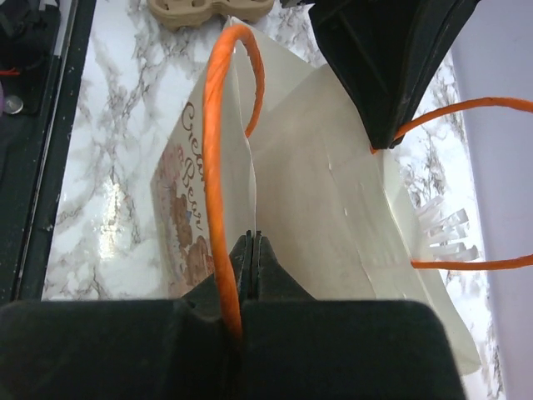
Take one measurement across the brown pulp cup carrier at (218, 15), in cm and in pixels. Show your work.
Actual size ≈ 18.5 cm
Edge pixels: (153, 15), (264, 15)
Apparent size = 264 - 153 = 111 px
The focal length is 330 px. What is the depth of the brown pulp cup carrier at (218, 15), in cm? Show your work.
Distance from the camera = focal length · actual size / apparent size = 330 · 18.5 / 111 = 55.0 cm
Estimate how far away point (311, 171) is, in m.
0.255
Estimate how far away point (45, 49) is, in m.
0.512
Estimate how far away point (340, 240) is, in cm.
24.3
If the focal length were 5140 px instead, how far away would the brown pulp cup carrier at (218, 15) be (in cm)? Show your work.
Distance from the camera = focal length · actual size / apparent size = 5140 · 18.5 / 111 = 856.7 cm
